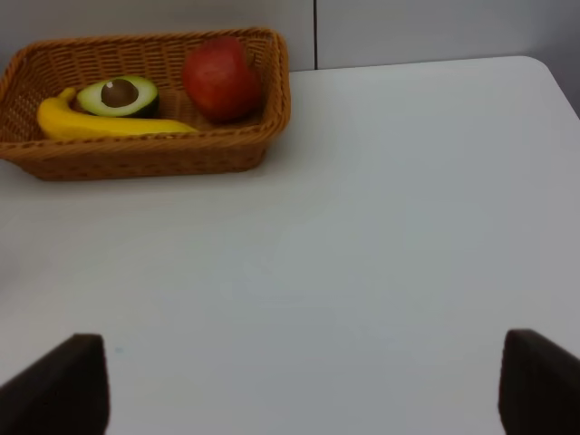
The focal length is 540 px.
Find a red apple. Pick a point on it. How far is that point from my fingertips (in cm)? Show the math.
Where the fingertips would meet: pixel (309, 360), depth: about 12.0 cm
Red apple: pixel (220, 82), depth: about 53.2 cm
Ahead = object depth - fingertip depth = 53.2 - 12.0 = 41.2 cm
Right of the fingertips: about -7.1 cm
Down from the fingertips: about -16.5 cm
Total distance = sqrt(ahead^2 + right^2 + down^2) = sqrt(41.2^2 + (-7.1)^2 + (-16.5)^2) = 44.9 cm
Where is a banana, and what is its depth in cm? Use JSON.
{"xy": [61, 122], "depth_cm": 54.0}
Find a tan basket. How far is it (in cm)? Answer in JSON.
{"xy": [47, 67], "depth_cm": 61.4}
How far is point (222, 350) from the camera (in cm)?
40.9
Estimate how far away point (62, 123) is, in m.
0.54
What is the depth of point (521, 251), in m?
0.46
